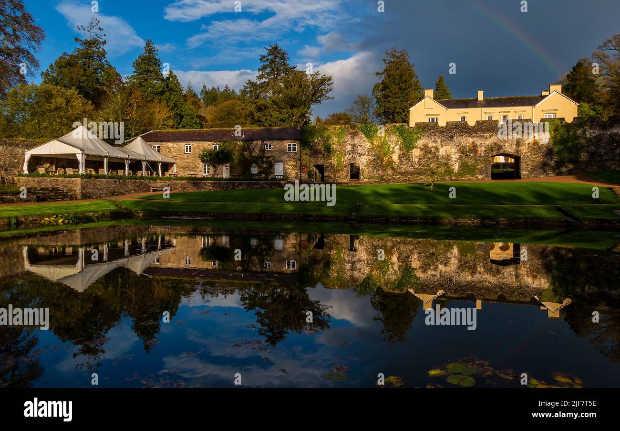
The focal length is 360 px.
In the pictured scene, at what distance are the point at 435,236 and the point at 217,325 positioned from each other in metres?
12.2

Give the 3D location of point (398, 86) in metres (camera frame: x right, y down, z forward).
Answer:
(14.33, -20.71, 57.97)

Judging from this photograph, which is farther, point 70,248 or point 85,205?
point 85,205

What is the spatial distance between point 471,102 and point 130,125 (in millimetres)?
49982

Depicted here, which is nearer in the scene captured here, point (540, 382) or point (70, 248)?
point (540, 382)

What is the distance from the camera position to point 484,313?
6.58m

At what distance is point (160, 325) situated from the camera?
19.5 ft

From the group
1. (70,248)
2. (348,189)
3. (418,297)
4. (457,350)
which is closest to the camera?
(457,350)

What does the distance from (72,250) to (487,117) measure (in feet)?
182

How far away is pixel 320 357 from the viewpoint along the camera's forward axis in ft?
16.0

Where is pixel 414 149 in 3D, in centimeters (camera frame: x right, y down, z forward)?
(1168, -737, 4016)

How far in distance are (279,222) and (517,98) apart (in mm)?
48026

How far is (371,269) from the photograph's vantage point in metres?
9.92

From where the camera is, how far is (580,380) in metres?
4.21

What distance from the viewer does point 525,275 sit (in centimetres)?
906

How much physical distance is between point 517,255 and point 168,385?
11.2m

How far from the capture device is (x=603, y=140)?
34.7 meters

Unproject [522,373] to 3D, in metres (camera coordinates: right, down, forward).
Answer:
(2.57, 1.91, 4.36)

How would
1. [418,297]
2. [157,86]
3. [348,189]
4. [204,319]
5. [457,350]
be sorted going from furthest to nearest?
[157,86], [348,189], [418,297], [204,319], [457,350]

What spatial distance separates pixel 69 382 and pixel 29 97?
194ft

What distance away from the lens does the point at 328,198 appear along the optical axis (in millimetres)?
28391

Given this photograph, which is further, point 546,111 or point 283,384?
point 546,111

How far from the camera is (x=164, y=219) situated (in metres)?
23.3
